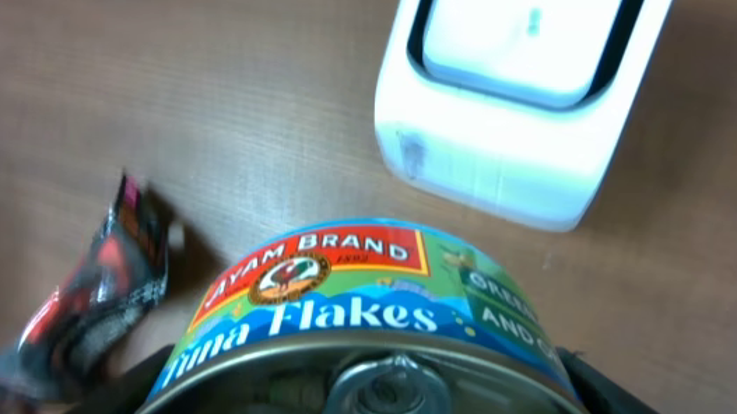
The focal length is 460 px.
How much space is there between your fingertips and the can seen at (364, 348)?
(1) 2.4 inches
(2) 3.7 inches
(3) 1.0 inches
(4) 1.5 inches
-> 4
